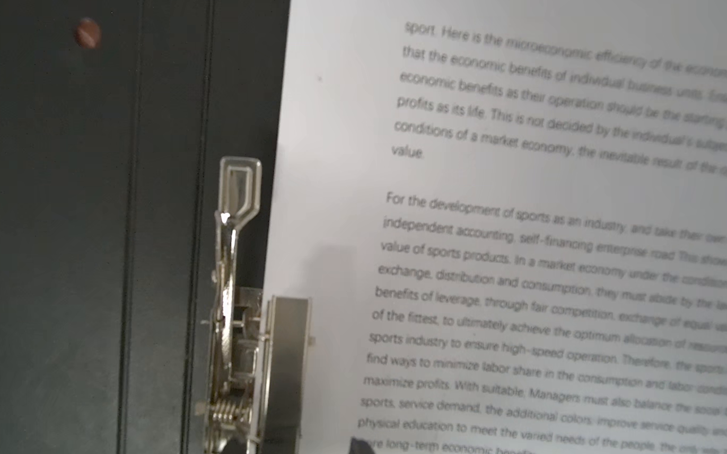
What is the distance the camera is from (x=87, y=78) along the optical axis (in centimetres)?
9.2

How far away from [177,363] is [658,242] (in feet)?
0.510

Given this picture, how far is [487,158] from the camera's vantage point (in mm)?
121

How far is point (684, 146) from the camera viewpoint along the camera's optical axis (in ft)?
0.444

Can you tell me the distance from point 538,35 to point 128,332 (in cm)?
15.0

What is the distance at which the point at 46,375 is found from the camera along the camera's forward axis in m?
0.090

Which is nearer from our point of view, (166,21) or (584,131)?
(166,21)

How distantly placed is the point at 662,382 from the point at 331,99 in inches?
5.42

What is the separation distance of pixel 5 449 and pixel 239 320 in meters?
0.083

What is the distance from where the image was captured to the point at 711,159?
0.137 meters

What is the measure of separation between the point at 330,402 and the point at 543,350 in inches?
2.77

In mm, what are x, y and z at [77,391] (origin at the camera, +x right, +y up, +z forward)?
(-87, -47, 92)

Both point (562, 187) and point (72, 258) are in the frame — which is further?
point (562, 187)

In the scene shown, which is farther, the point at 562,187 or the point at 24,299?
the point at 562,187

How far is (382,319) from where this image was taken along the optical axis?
11.4 centimetres

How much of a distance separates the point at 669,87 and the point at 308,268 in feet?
0.400

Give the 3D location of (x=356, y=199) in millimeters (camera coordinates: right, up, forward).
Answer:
(-3, 7, 111)

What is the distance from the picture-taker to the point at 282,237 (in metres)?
0.105

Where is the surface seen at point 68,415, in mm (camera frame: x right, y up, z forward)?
(-90, -54, 91)

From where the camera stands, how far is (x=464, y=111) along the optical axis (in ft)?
0.390

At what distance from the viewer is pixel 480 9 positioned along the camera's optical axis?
0.119m
